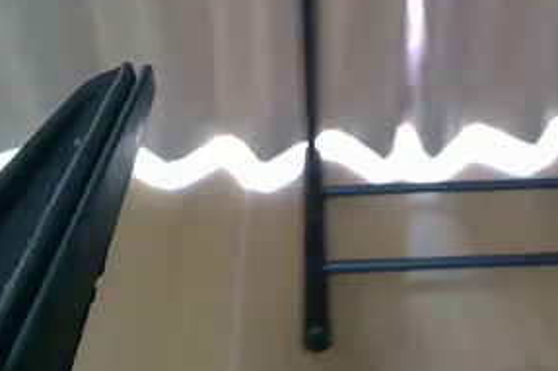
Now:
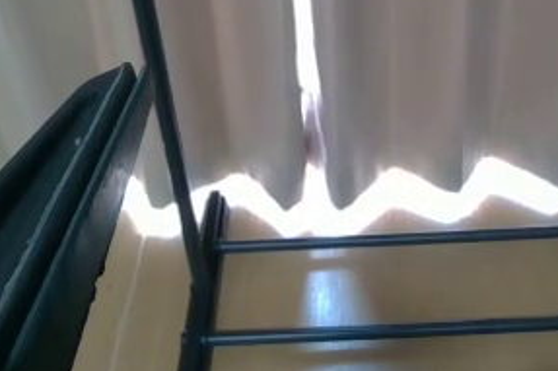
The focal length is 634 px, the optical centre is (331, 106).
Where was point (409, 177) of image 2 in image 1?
[490, 131]
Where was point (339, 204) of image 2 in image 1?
[430, 153]
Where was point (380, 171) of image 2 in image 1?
[464, 126]
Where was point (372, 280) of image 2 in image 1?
[464, 219]
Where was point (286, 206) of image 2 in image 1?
[383, 155]
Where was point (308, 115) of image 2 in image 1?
[411, 69]
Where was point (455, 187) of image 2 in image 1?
[533, 139]
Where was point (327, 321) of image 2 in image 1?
[428, 253]
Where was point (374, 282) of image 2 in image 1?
[466, 220]
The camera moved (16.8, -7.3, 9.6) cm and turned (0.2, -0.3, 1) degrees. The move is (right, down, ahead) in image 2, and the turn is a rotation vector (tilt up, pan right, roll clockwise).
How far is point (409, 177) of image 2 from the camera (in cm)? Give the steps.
In image 1: (490, 131)
Lens distortion: small
With the camera's turn undone = (490, 131) rotated by (-0.2, 0.3, -1) degrees = (494, 130)
Disparity in x = 494 − 409 = 85 px
Pixels from centre = 494 − 331 = 163 px
Depth = (focal length × move right − pixels from centre × move ahead) / disparity = (634 × 16.8 − 163 × 9.6) / 85 = (10651.2 − 1564.8) / 85 = 9086.4 / 85 = 106.9 cm
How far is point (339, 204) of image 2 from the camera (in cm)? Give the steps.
In image 1: (430, 153)
Lens distortion: small
With the camera's turn undone = (430, 153) rotated by (-0.2, 0.3, -1) degrees = (434, 153)
Disparity in x = 434 − 339 = 95 px
Pixels from centre = 434 − 331 = 103 px
Depth = (focal length × move right − pixels from centre × move ahead) / disparity = (634 × 16.8 − 103 × 9.6) / 95 = (10651.2 − 988.8) / 95 = 9662.4 / 95 = 101.7 cm
